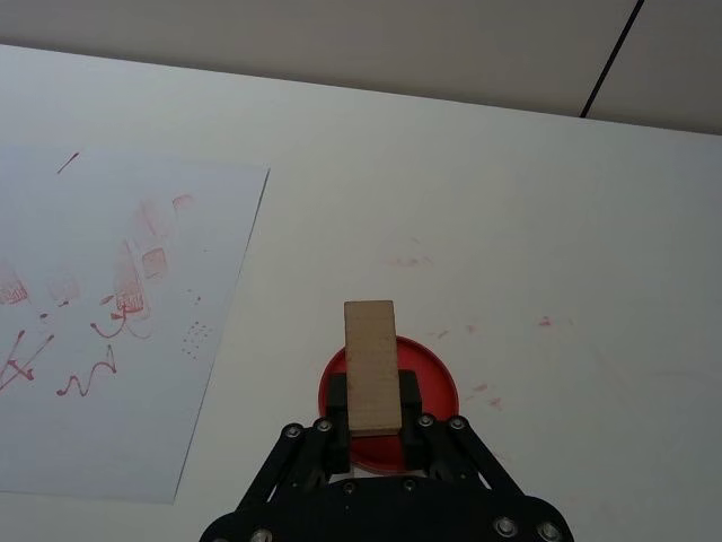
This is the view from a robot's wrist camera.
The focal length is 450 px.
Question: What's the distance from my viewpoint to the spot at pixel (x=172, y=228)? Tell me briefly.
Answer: Somewhere near 26.8 centimetres.

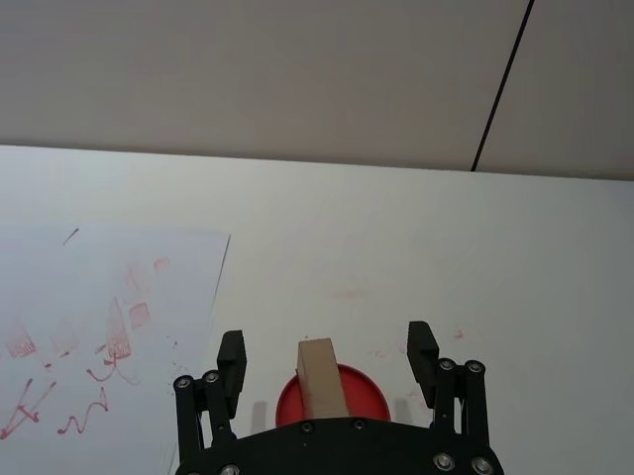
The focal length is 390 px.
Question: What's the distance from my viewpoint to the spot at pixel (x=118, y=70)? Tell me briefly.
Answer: Somewhere near 36.6 centimetres.

